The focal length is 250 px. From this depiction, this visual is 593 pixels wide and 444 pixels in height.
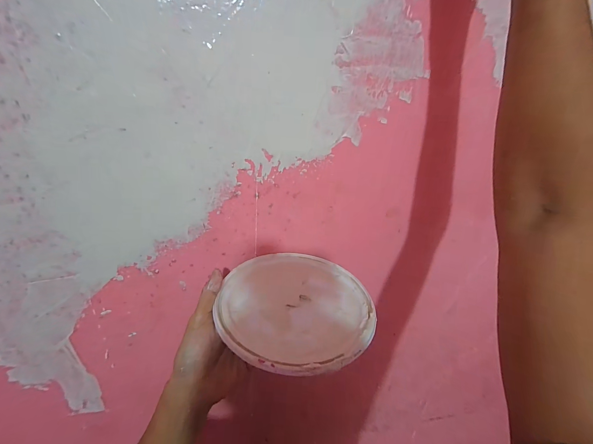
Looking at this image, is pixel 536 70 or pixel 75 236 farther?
pixel 75 236

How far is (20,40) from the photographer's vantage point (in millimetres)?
232

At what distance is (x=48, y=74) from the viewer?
9.63 inches

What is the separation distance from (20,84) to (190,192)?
0.597 feet

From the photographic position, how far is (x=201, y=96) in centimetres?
27.8

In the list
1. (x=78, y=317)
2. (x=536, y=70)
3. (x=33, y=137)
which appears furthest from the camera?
(x=78, y=317)

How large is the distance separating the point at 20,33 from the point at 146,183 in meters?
0.164

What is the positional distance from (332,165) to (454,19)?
228 millimetres

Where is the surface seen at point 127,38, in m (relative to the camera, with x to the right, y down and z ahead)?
(-0.165, -0.180, 0.246)

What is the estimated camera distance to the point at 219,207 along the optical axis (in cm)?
33.2

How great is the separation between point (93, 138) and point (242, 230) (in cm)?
19.2

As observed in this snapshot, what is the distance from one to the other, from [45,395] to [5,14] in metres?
0.641

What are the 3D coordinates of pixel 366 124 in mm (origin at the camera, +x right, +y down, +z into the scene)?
(92, -128, 330)

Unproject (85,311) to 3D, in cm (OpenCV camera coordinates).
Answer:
(-29.2, 12.4, 34.8)

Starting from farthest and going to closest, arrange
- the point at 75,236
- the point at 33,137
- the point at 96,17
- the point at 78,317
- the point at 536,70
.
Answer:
the point at 78,317 > the point at 75,236 > the point at 33,137 > the point at 96,17 > the point at 536,70

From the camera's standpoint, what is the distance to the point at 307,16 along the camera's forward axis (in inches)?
10.53

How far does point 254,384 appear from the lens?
0.452 meters

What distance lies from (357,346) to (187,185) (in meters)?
0.265

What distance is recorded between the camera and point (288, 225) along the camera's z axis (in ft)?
1.186

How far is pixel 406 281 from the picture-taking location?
18.37 inches

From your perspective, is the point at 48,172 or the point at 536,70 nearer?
the point at 536,70

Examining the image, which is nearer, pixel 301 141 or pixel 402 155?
pixel 301 141

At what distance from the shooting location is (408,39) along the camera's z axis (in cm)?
29.9
